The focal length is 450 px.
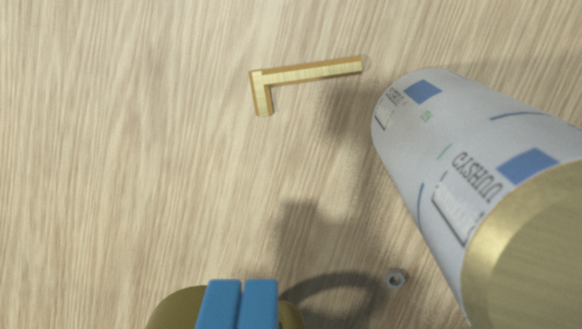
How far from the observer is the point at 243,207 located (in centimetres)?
23.5

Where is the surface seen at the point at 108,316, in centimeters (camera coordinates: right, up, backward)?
(-10.4, -8.7, -25.9)

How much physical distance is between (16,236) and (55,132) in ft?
0.217

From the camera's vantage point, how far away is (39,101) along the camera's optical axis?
0.713ft

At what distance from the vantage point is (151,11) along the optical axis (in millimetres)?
203

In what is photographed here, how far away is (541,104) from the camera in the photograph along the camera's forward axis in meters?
0.215

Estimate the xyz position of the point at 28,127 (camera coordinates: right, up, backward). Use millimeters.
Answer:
(-129, 18, -222)

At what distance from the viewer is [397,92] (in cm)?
19.3

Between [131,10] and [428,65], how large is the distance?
13.7cm

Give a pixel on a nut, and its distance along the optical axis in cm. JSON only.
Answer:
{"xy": [397, 282], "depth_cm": 24.6}

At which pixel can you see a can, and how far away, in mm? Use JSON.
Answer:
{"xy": [489, 196], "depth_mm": 95}

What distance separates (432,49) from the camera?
207mm

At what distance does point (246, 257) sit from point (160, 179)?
61mm

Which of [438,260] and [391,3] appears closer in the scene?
[438,260]

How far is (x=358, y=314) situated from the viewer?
256 mm

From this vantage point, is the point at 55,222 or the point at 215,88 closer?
the point at 215,88

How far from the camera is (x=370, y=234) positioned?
9.41 inches

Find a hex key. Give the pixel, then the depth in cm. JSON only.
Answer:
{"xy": [297, 76], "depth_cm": 20.4}

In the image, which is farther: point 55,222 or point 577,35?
point 55,222

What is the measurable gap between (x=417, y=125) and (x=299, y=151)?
8.3cm
